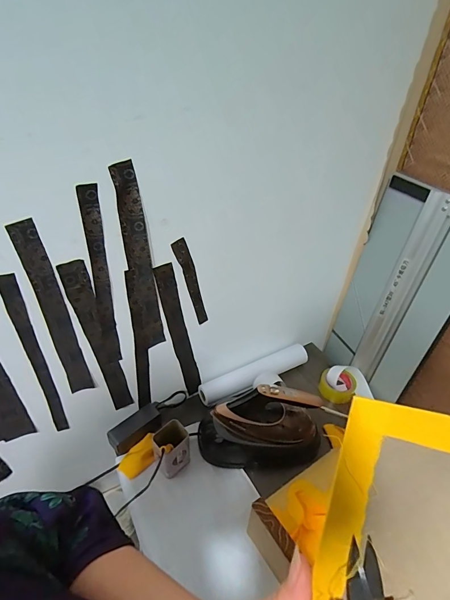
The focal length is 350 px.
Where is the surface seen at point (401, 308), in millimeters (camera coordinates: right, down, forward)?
(448, 22, 878)

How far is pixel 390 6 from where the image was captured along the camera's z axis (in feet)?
1.757

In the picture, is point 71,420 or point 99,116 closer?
point 99,116

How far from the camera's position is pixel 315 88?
1.846 ft

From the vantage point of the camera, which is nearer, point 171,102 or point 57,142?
point 171,102

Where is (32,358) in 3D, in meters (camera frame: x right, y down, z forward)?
(-0.383, 0.117, 0.688)

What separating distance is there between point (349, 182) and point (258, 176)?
0.280 metres

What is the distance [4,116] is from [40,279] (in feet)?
0.979

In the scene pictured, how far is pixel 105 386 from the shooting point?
0.829 m

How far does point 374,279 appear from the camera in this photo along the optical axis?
102.1 cm

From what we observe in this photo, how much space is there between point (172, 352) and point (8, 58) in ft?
2.291

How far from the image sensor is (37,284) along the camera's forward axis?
617mm

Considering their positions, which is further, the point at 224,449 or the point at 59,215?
the point at 224,449

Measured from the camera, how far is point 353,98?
635 millimetres

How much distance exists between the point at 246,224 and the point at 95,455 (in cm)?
72.1

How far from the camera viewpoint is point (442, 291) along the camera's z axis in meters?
0.780

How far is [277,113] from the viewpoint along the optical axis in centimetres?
54.7

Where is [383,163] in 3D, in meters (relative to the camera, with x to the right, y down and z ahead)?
(0.384, -0.330, 0.837)

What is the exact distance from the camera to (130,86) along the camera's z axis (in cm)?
31.3

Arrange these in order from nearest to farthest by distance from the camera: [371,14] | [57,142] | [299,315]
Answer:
[57,142]
[371,14]
[299,315]

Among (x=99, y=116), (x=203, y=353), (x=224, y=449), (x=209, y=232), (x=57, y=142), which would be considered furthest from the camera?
(x=203, y=353)

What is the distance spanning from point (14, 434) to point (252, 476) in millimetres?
555

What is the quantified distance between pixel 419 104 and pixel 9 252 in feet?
2.945
